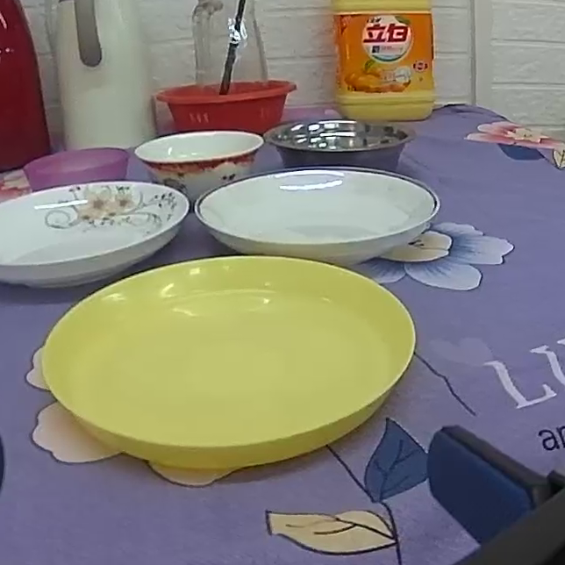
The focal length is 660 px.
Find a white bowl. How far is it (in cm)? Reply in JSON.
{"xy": [345, 217], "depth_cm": 49.4}
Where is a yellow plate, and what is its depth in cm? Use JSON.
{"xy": [243, 360], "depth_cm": 32.9}
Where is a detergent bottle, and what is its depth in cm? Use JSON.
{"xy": [384, 34], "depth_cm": 85.2}
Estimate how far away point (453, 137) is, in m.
0.791
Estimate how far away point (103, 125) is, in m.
0.821
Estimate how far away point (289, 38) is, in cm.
95.5
